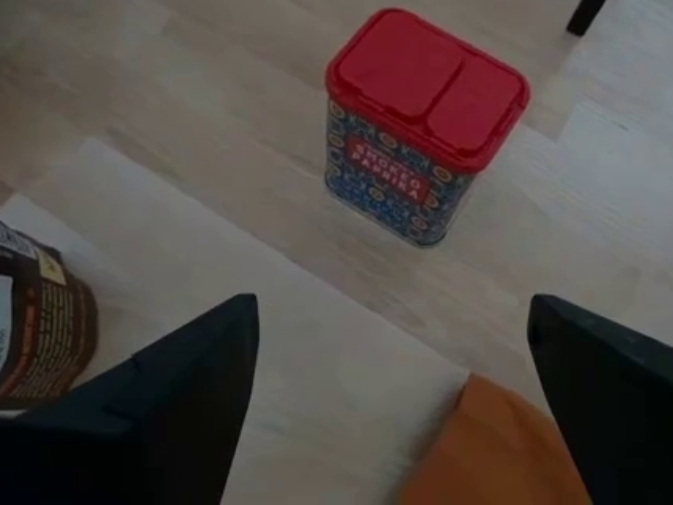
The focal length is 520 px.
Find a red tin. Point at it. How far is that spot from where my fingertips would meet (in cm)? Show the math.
Where the fingertips would meet: pixel (397, 310), depth ≈ 10.9 cm
Red tin: pixel (425, 121), depth ≈ 17.7 cm
Forward = object depth - fingertip depth = 17.7 - 10.9 = 6.8 cm
Right of the fingertips ≈ 1.6 cm
Down from the fingertips ≈ -5.3 cm
Distance = √(forward² + right² + down²) = √(6.8² + 1.6² + (-5.3)²) = 8.8 cm
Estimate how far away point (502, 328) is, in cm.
23.2
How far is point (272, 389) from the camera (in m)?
0.217
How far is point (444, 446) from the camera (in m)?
0.199
